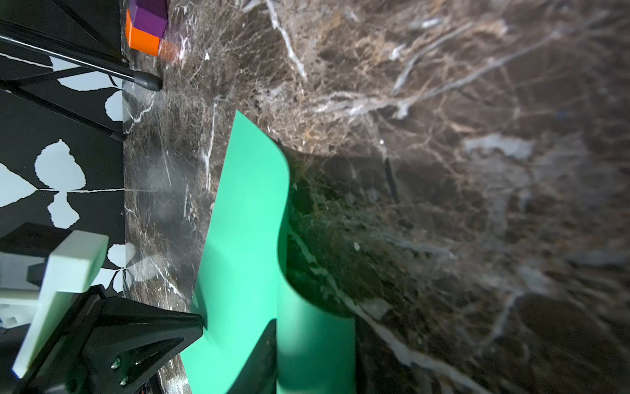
need to line up on the orange block @ 143,41, how much each way
Answer in cm.
20.4 centimeters to the left and 13.0 centimeters up
From the tips of the fingers, how far is it to the green paper @ 246,294 (cm)?
7.2 centimeters
How far forward until the jaws are level with the orange block @ 143,41 (cm)?
25.3 centimeters
